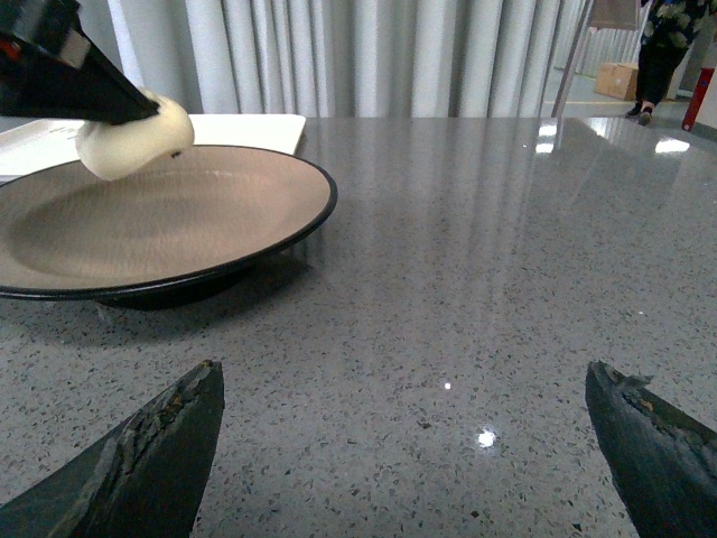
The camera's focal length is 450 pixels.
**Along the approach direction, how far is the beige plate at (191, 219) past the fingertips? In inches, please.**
~8.8 inches

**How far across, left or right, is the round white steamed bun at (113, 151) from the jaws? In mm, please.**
164 millimetres to the left

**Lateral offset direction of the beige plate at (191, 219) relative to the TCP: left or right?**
left

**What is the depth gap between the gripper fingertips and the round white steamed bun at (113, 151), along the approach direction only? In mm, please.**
~205 millimetres

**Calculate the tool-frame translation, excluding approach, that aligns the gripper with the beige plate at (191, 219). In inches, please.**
5.2 inches to the left / 2.3 inches down

